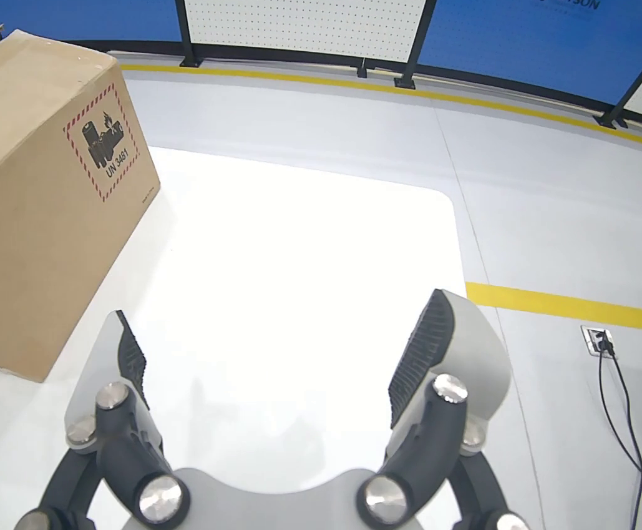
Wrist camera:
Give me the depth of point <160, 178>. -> Around 432 mm.
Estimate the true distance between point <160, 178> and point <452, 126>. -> Around 1938 mm.
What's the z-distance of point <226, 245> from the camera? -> Around 379 mm.
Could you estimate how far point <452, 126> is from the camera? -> Around 1928 mm.
